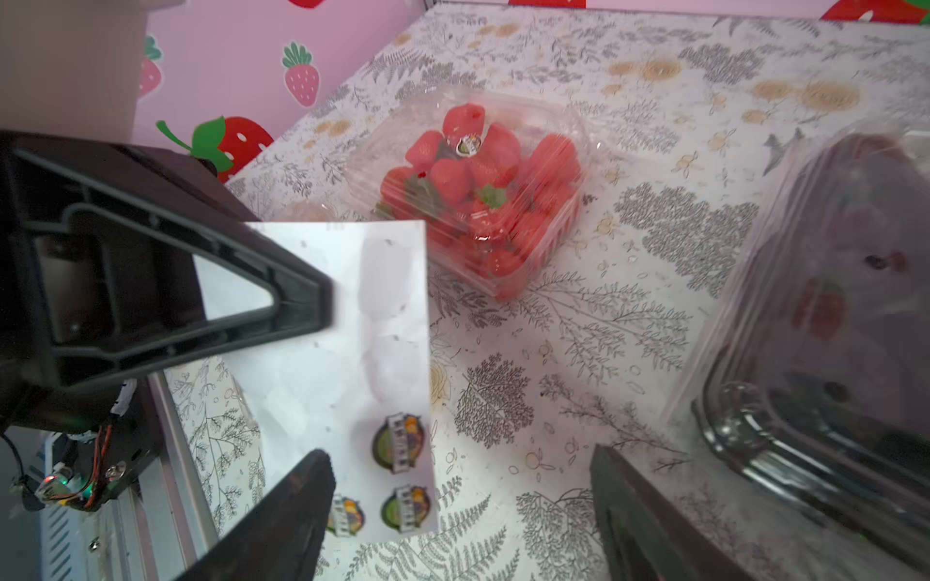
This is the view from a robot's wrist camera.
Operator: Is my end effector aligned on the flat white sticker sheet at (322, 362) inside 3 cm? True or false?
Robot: False
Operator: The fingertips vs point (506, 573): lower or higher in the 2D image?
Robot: Higher
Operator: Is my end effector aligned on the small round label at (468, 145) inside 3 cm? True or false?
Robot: False
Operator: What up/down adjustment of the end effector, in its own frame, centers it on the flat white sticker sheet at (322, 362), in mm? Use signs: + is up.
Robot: 21
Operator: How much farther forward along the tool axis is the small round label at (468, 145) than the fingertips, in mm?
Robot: 213
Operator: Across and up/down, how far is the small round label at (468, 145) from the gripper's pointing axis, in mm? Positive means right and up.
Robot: [5, 65]
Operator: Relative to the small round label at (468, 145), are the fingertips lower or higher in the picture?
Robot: Lower
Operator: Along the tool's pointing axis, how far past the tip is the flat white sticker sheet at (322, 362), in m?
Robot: 0.019
